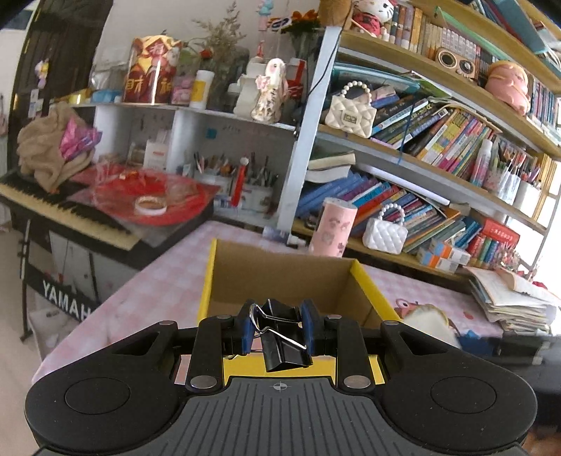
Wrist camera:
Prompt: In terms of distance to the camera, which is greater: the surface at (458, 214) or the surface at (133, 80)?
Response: the surface at (458, 214)

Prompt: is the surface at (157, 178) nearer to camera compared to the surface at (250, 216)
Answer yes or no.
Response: yes

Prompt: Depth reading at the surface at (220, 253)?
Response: ~383 mm

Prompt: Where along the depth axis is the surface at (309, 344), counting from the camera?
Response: ~97 mm

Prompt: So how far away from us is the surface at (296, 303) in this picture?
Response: ~444 mm

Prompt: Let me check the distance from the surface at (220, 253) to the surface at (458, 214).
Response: ~772 mm

